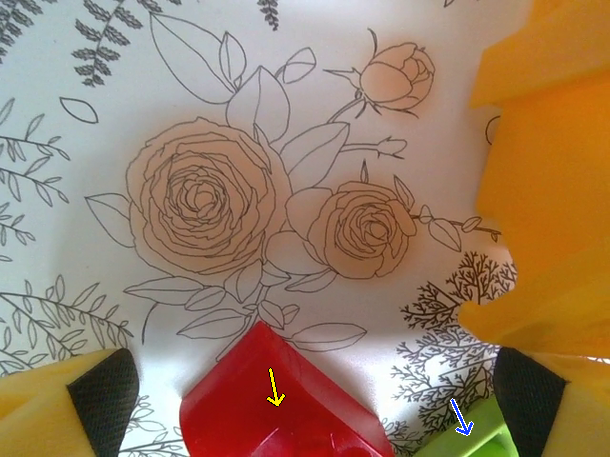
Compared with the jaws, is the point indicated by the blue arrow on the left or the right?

right

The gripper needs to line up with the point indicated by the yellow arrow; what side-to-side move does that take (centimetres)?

0.9 to the left

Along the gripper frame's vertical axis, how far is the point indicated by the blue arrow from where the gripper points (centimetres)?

2.6 down

